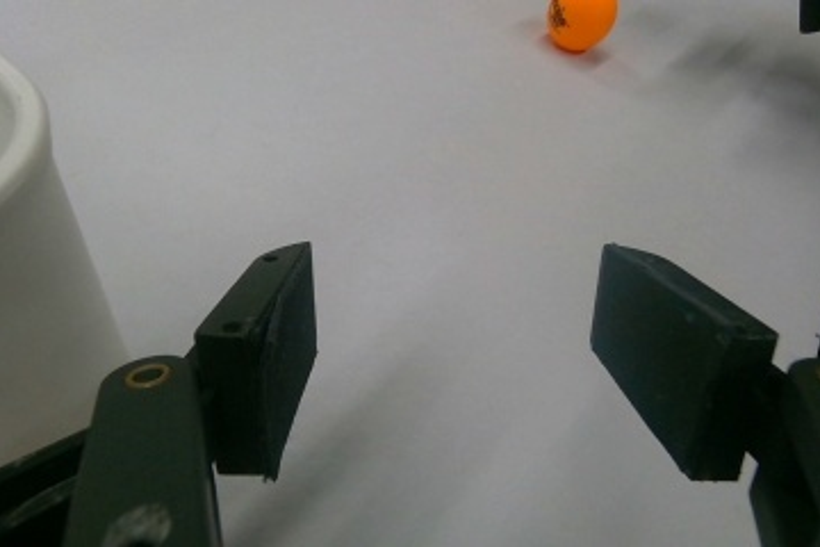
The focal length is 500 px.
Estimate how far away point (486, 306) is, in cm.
17.5
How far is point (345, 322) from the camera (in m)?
0.16
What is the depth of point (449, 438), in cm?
14.4
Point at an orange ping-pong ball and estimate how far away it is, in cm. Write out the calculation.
Position in the image: (570, 33)
Endpoints: (550, 26), (611, 26)
Size in the image = 611 - 550 = 61 px
Physical size ≈ 3.5 cm
Distance from the camera = focal length × physical size / size in the image = 500 × 3.5 / 61 = 28.7 cm
